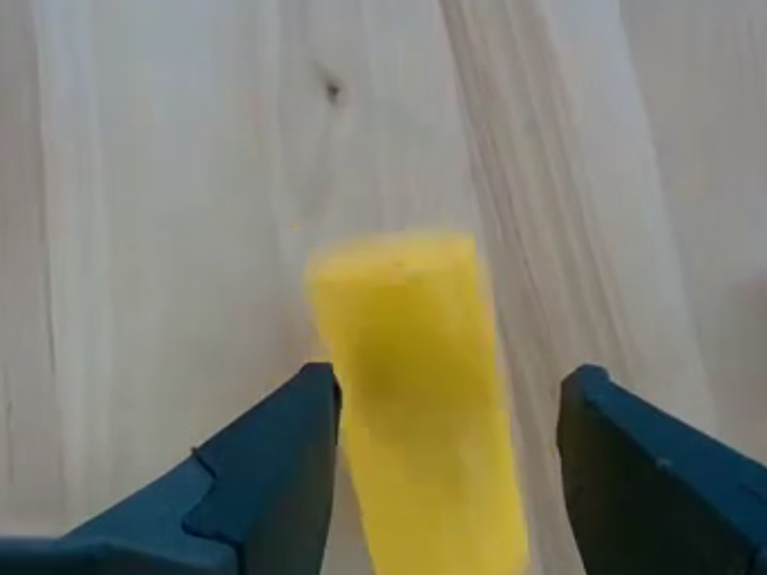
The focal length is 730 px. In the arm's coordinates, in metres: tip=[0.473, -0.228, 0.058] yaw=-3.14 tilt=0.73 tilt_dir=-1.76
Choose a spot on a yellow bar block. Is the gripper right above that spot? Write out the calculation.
Yellow bar block: pixel (401, 298)
Where the gripper would land: (410, 433)
Offset right in the image ≈ -0.004 m
Offset up in the image ≈ 0.021 m
Image right, in the arm's axes = (cos(yaw), sin(yaw)) = (cos(-3.14), sin(-3.14)) = (-1.000, -0.002)
Image up, in the arm's axes = (-sin(yaw), cos(yaw)) = (0.002, -1.000)
Move = offset right × image right + offset up × image up = -0.004 × (-1.000, -0.002) + 0.021 × (0.002, -1.000) = (0.004, -0.021) m
Goal = tip + move = (0.473, -0.228) + (0.004, -0.021) = (0.477, -0.249) m
Length of the move = √(0.004² + (-0.021)²) = 0.021 m
Lined up (within 0.02 m)? 0.021 ≥ 0.02, so no
